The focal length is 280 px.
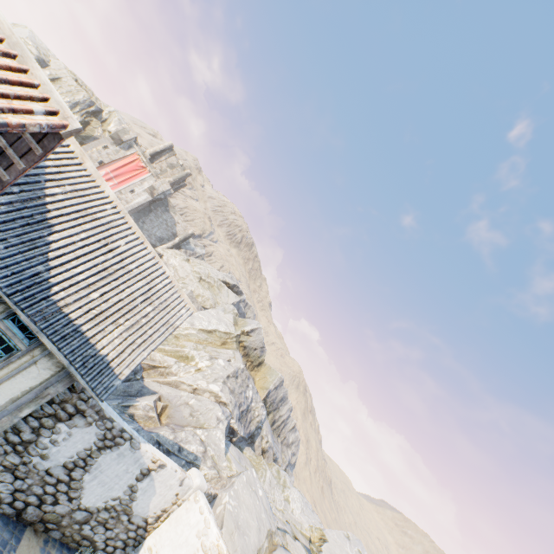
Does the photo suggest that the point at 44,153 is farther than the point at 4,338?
No

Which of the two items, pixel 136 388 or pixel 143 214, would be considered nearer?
pixel 136 388

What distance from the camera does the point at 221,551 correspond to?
850 centimetres

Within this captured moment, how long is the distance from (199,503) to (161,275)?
306 inches

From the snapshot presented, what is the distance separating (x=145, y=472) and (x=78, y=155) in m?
9.77

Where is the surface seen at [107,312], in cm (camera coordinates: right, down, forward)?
(-449, 93, 734)

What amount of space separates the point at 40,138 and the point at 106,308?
4.22m

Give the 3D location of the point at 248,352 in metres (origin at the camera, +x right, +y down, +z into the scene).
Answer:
(-3.32, 8.66, 31.67)

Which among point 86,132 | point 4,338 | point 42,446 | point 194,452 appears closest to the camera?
point 4,338

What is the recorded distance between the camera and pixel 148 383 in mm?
17719

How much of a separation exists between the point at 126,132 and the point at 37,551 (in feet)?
134

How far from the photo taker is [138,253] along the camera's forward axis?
8672 millimetres

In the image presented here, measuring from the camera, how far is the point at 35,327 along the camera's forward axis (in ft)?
19.7

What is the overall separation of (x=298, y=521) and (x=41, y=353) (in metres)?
18.3

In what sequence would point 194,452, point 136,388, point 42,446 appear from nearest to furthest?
point 42,446
point 194,452
point 136,388

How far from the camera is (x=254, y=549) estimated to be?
10500mm

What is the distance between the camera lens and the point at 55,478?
714 centimetres

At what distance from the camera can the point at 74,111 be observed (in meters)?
34.7

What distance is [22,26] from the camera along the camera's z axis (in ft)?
122

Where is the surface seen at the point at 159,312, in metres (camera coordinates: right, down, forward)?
(-3.63, 1.11, 8.58)

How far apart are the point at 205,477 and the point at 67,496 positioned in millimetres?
6756

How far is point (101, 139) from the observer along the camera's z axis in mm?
35031
